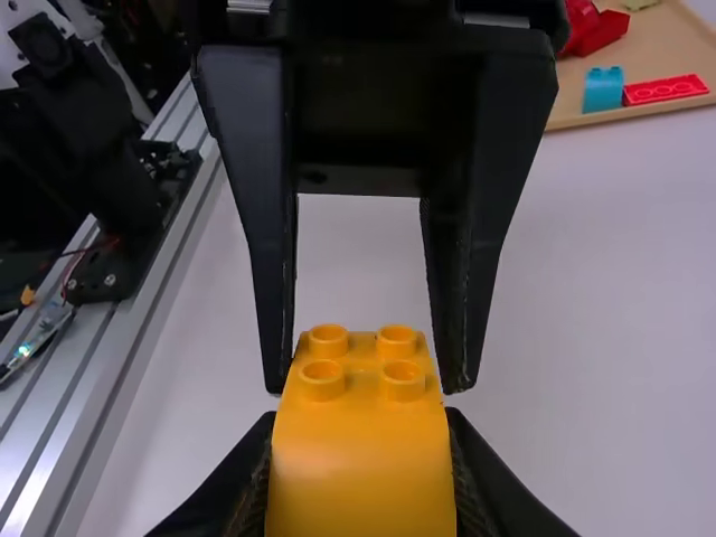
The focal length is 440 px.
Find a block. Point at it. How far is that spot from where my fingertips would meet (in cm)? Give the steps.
Where the fingertips would meet: pixel (362, 434), depth ≈ 9.5 cm
Block: pixel (605, 83), depth ≈ 40.5 cm
Forward = object depth − fingertip depth = 40.5 − 9.5 = 31.0 cm
Right of the fingertips ≈ 22.9 cm
Down from the fingertips ≈ -21.2 cm
Distance = √(forward² + right² + down²) = √(31.0² + 22.9² + (-21.2)²) = 44.0 cm
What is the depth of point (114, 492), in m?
0.294
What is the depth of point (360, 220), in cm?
40.9
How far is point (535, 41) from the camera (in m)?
0.103
